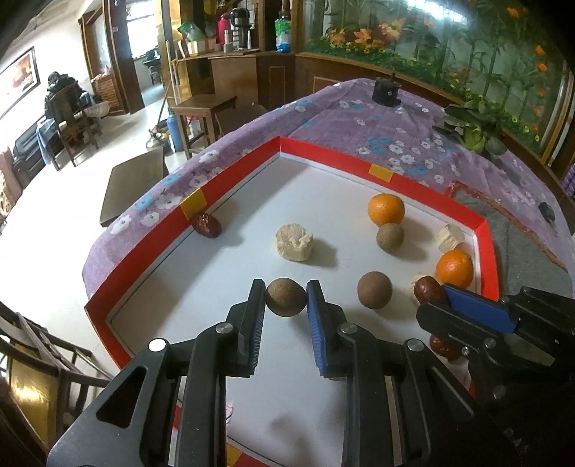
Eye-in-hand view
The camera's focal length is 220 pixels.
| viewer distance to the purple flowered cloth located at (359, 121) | 13.4 inches |
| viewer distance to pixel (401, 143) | 12.0 inches |
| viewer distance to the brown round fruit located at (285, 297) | 4.2 inches |
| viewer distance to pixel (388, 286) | 4.8 inches |
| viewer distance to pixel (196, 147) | 59.4 inches |
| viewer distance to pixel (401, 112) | 15.7 inches |
